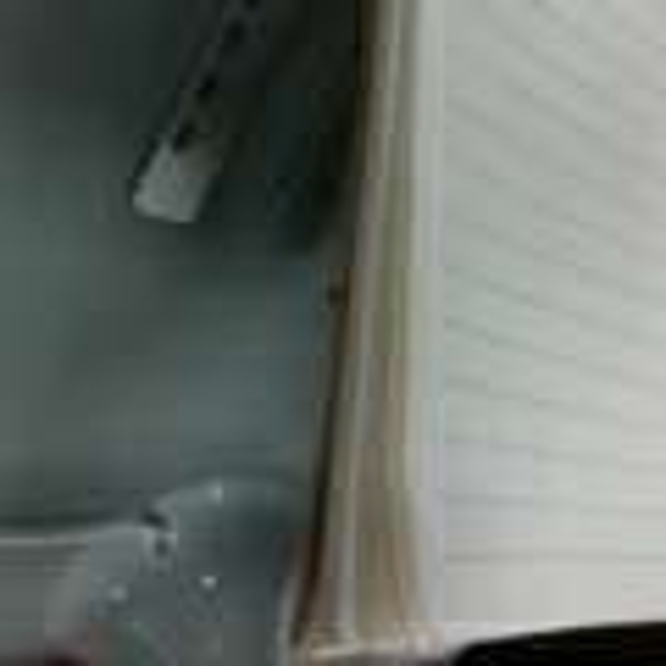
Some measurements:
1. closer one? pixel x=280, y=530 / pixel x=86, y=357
Pixel x=86, y=357
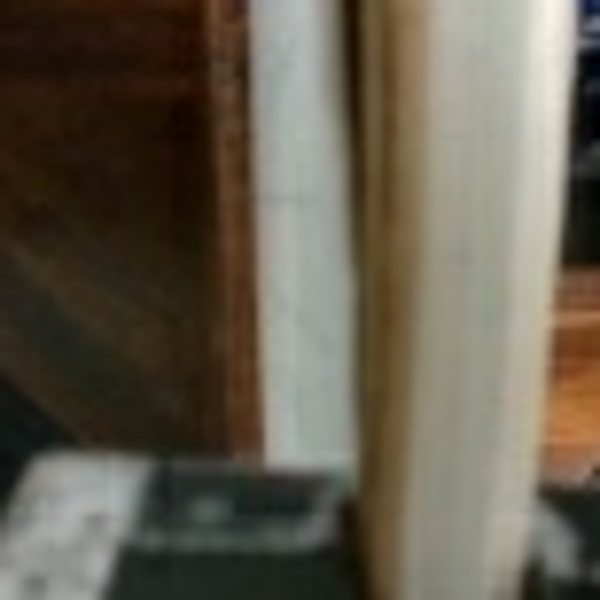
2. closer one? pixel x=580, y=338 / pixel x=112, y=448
Pixel x=580, y=338
